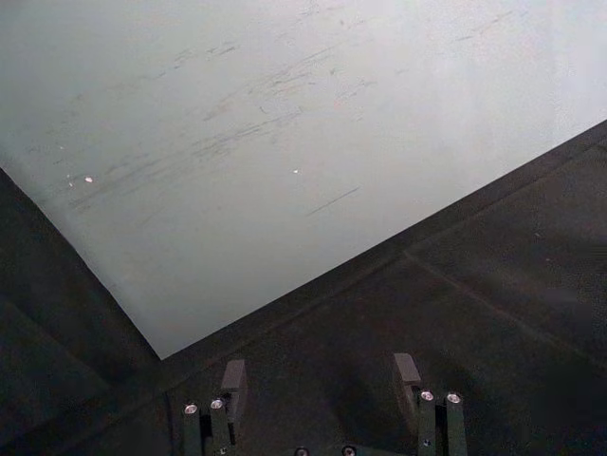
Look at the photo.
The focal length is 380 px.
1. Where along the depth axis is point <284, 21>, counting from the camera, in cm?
about 63.1 cm
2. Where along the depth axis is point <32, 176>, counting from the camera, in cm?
about 58.2 cm
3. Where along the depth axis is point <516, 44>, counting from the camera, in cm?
about 80.1 cm
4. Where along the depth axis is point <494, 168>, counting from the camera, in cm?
about 88.8 cm
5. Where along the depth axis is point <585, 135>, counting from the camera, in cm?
about 50.3 cm
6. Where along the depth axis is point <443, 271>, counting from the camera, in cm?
about 37.3 cm
